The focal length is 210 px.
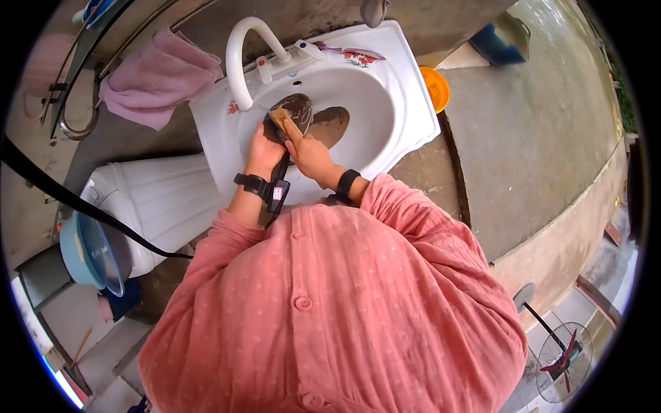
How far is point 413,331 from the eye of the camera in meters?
0.132

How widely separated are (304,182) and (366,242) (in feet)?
1.245

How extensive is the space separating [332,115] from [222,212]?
0.394 m

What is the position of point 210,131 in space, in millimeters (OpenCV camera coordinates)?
(-307, -169, 508)

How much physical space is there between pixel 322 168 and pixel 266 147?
13.8 cm

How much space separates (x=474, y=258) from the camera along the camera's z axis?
0.689 feet

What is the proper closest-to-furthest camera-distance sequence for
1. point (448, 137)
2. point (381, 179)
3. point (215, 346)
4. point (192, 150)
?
point (215, 346)
point (381, 179)
point (192, 150)
point (448, 137)

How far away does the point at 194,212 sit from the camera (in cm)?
84.6

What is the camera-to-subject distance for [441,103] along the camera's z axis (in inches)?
37.01

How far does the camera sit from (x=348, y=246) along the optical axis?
216 mm

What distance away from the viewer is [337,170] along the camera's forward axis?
15.63 inches

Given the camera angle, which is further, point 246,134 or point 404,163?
point 404,163

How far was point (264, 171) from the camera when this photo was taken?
1.369ft

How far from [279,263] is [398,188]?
230 millimetres

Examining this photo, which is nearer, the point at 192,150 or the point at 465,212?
the point at 192,150

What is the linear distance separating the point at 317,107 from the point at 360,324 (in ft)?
1.859

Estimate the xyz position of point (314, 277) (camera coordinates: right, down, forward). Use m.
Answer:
(-0.007, 0.082, 0.195)

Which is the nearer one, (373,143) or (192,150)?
(373,143)

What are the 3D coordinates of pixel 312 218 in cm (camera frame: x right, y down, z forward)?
(-1.3, 3.4, 28.1)

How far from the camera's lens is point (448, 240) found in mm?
247

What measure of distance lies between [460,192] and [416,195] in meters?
1.092

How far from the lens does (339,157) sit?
58.1 centimetres

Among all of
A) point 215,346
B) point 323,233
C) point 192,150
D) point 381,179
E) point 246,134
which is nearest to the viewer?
point 215,346
